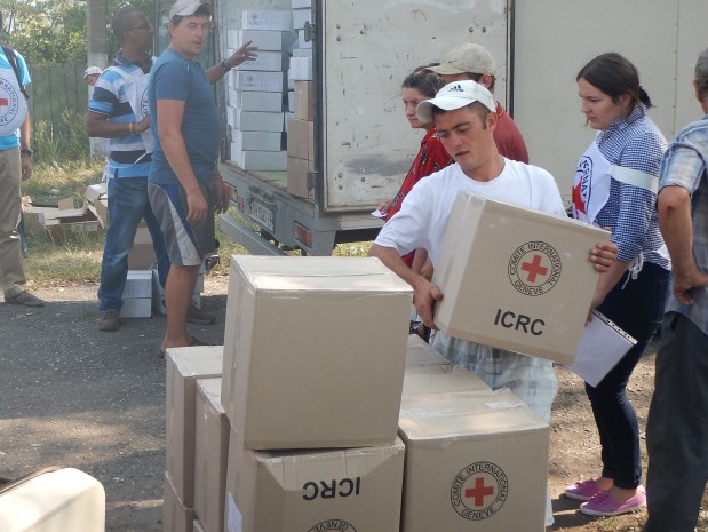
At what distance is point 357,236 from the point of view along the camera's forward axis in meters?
5.48

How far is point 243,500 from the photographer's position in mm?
2352

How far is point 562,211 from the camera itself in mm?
3077

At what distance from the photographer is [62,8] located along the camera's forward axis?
2598cm

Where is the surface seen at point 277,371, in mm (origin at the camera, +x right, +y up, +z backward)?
(-174, -239, -2276)

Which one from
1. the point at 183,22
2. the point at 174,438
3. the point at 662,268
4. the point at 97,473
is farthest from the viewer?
the point at 183,22

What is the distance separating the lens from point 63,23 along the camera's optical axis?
75.4 ft

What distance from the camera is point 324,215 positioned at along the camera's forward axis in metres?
5.29

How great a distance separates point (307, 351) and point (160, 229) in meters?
4.15

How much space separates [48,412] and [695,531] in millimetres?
3213

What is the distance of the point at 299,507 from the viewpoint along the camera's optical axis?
2.32 meters

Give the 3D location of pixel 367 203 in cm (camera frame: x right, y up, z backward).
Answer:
(7, 33, -527)

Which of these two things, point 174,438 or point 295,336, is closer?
point 295,336

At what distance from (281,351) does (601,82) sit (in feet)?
6.16

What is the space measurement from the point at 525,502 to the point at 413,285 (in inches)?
29.3

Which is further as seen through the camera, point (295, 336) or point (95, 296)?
point (95, 296)

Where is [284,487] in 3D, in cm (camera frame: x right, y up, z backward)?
(-16, -51, -230)

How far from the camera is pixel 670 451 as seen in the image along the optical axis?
329 centimetres

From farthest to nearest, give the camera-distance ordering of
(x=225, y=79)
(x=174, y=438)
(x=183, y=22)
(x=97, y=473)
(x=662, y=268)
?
1. (x=225, y=79)
2. (x=183, y=22)
3. (x=97, y=473)
4. (x=662, y=268)
5. (x=174, y=438)

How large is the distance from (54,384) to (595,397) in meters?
3.17

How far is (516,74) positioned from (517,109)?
183mm

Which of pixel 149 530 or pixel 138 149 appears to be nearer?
pixel 149 530

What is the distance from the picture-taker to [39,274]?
26.8 ft
